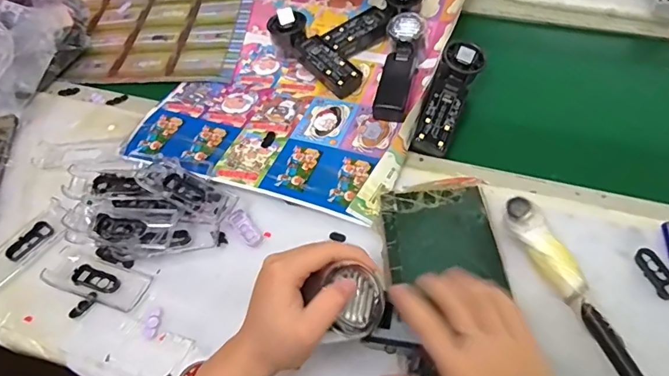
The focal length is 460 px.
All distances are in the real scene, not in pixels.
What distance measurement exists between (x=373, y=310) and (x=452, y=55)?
387mm

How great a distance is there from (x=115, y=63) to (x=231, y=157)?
31.5 centimetres

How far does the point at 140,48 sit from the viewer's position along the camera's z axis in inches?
29.48

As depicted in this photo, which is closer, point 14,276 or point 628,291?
point 628,291

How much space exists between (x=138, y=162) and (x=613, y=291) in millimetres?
542

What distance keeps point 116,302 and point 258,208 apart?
0.170 metres

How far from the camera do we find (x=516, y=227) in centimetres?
43.9

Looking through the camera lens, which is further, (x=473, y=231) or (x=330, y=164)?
(x=330, y=164)

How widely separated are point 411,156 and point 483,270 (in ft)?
0.571

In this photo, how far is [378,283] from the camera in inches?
14.02

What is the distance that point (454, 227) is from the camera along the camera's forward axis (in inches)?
18.52

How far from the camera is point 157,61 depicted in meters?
0.718

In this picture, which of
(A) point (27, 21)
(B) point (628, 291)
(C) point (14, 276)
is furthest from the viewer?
(A) point (27, 21)

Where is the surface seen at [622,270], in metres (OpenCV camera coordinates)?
(0.286, 0.081, 0.453)

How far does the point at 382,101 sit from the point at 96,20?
0.566 metres

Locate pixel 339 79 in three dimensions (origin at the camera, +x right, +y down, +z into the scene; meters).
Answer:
(0.007, -0.148, 0.624)

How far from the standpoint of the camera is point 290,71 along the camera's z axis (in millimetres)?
684

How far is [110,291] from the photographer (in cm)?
48.3

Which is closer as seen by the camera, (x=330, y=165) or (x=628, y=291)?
(x=628, y=291)

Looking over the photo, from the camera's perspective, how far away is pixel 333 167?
549 mm

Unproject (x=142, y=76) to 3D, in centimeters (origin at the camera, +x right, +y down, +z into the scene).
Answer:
(-29.0, -16.9, 69.8)

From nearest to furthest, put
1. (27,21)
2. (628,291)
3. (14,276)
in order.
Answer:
1. (628,291)
2. (14,276)
3. (27,21)

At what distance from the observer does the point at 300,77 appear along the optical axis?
67.8 cm
